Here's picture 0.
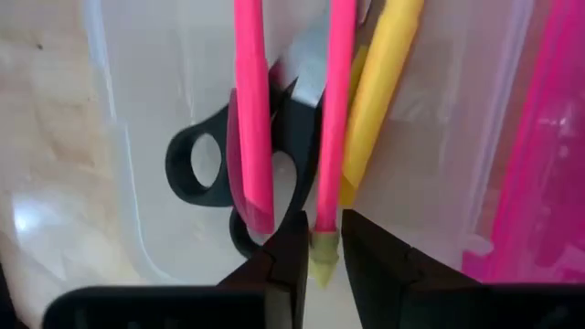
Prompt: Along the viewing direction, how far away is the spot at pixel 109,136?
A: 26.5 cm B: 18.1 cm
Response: B

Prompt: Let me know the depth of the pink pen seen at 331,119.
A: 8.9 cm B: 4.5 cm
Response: A

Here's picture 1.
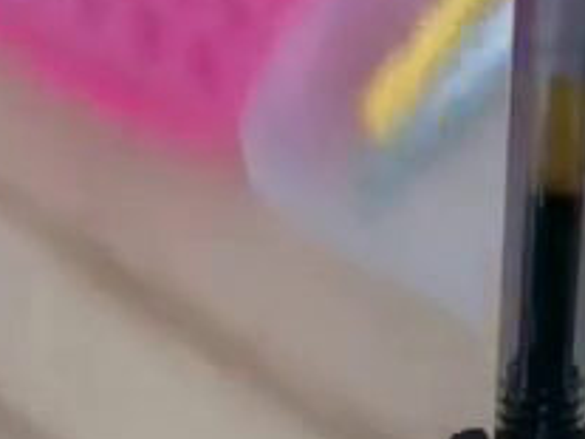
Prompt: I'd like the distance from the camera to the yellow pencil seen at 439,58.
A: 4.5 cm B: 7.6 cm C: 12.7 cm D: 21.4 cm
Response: D

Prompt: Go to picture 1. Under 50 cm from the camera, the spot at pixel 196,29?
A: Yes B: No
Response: A

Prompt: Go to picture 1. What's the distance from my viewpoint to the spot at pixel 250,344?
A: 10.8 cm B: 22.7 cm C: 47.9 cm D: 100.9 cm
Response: B

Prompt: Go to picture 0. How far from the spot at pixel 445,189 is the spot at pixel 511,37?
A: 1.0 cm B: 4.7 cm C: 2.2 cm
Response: B

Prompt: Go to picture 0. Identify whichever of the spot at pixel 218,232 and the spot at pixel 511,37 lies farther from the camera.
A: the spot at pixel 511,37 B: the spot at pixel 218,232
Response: B

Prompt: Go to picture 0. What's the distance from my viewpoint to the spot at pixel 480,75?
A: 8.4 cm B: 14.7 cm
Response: A

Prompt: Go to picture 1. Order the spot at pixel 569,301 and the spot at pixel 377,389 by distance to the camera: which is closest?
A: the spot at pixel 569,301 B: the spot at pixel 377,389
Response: A

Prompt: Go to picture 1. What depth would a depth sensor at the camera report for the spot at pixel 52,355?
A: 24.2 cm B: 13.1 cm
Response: A

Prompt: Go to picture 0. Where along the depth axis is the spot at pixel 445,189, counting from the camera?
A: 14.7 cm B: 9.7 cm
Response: B

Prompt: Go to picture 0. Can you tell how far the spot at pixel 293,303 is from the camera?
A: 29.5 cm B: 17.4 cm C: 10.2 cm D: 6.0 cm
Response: D

